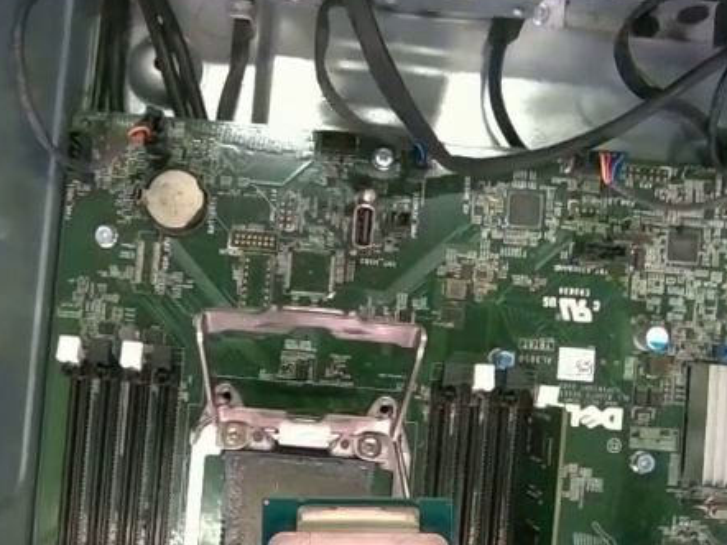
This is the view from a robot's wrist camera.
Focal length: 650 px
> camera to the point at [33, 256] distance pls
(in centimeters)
about 20.9 cm
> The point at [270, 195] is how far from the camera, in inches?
about 9.1 in
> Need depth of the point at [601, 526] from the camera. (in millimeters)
about 228 mm
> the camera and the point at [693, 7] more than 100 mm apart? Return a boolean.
true
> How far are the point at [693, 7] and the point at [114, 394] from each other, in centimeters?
about 25.6 cm
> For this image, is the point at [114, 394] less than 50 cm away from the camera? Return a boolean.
true
